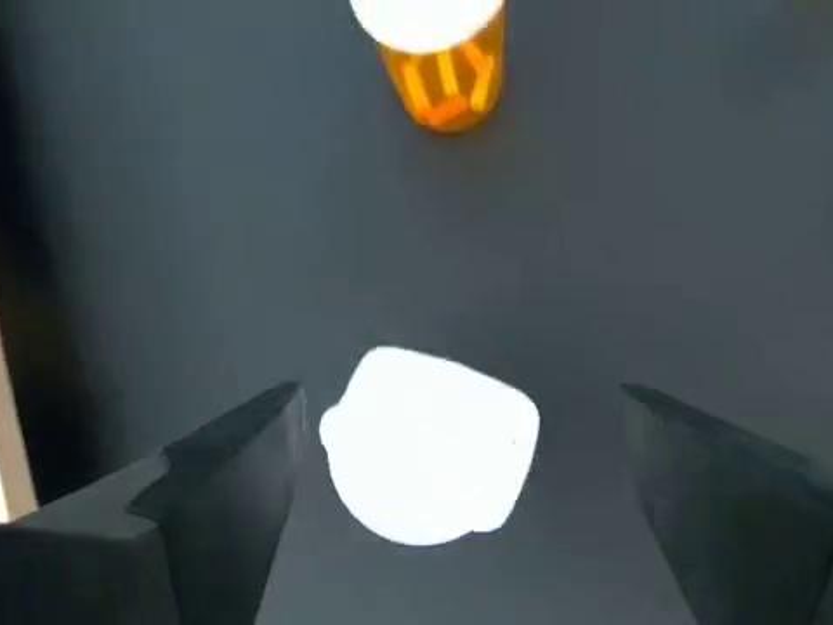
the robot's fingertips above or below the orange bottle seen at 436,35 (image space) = below
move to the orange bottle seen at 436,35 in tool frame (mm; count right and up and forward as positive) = [-3, 75, 69]
